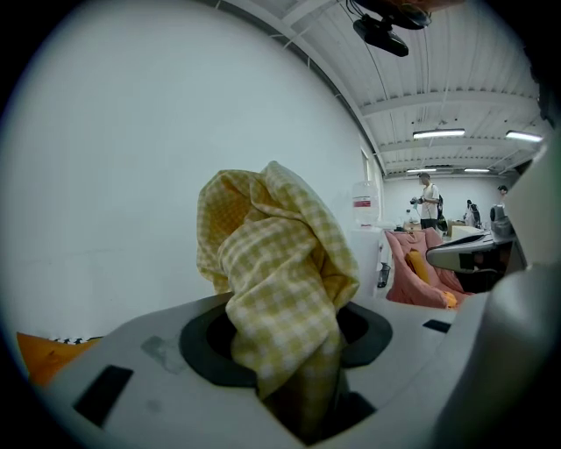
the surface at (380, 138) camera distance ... 240.9 centimetres
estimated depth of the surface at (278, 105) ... 65.0 centimetres
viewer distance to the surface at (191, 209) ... 40.0 centimetres
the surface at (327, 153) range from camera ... 105.1 centimetres
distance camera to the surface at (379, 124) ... 195.4 centimetres
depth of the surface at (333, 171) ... 113.0 centimetres
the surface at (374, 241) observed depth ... 101.4 centimetres
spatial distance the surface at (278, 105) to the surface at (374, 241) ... 125.8 centimetres
